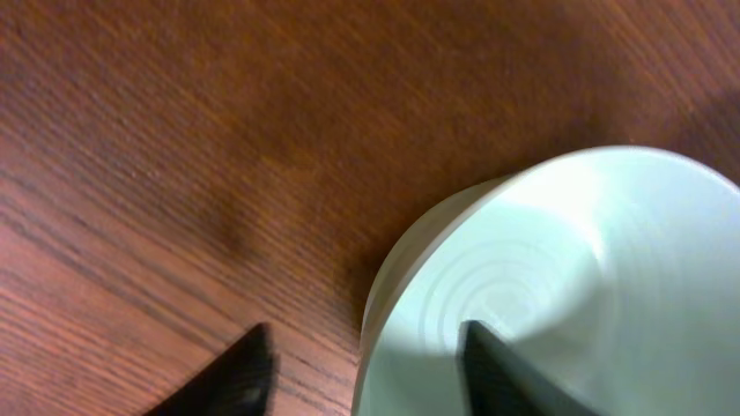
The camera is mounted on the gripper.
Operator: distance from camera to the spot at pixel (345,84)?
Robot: Roughly 0.114m
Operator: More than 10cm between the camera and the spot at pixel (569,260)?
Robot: Yep
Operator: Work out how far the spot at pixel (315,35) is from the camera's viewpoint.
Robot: Roughly 0.110m
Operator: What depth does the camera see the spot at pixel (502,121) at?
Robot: Roughly 0.125m
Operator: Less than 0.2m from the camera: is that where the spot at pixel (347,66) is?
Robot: Yep
